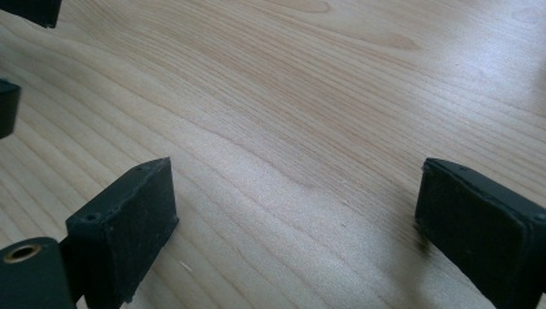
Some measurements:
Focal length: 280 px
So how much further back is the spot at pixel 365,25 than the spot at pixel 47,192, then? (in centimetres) 4.4 centimeters
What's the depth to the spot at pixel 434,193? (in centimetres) 7.7 centimeters
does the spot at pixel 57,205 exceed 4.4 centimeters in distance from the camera yes
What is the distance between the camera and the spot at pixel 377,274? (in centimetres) 9.0 centimeters
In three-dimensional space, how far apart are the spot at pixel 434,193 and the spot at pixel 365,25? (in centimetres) 10.6 centimeters
